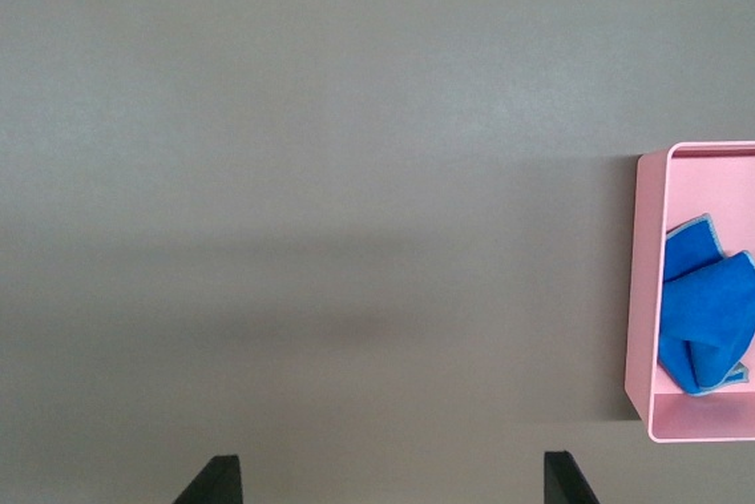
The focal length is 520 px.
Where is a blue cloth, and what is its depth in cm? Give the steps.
Position in the image: (713, 291)
Opposite edges: (707, 392), (717, 237)
Size in pixels = √((717 - 707)² + (392 - 237)²) = 155 px
Physical size ≈ 18.9 cm
Depth = focal length × physical size / size in pixels = 520 × 18.9 / 155 = 63.4 cm
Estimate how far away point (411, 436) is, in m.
0.68
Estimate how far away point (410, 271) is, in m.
0.63
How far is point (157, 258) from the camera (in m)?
0.64
